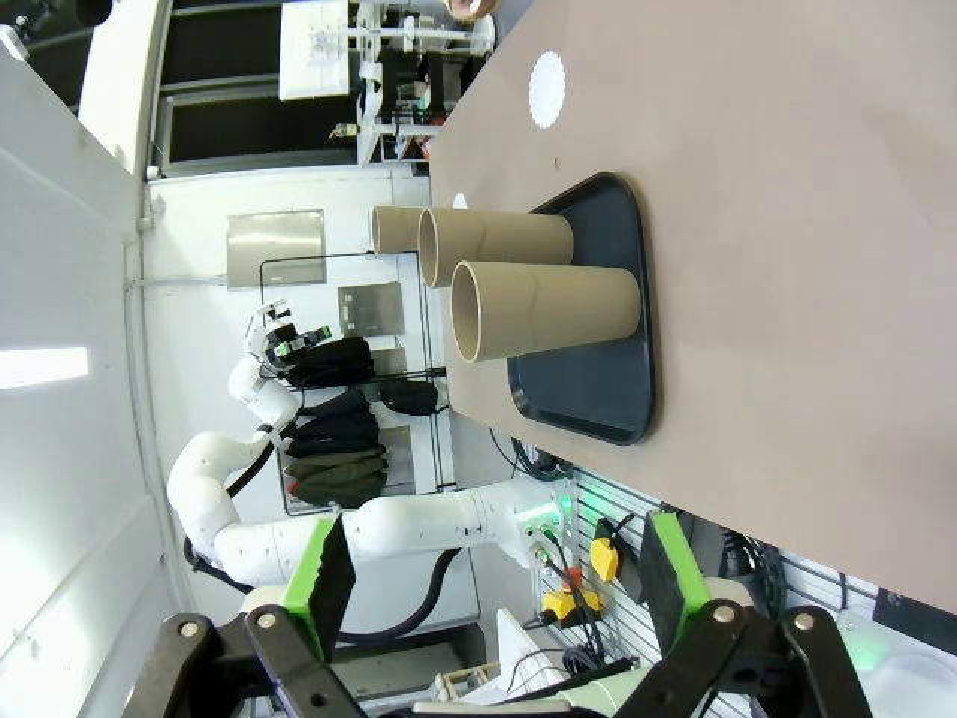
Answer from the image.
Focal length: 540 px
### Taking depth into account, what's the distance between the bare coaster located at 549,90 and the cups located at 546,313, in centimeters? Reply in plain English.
distance from the bare coaster located at 549,90 to the cups located at 546,313 is roughly 32.7 cm

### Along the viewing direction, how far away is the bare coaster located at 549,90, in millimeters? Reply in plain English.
From the lens, the bare coaster located at 549,90 is about 588 mm away.

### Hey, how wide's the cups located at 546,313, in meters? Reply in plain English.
The cups located at 546,313 has a width of 0.073 m.

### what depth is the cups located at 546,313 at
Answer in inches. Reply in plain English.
Measured from the camera, the cups located at 546,313 is 17.3 in away.

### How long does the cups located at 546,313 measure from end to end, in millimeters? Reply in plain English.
The true length of the cups located at 546,313, not its pixel size, is 174 mm.

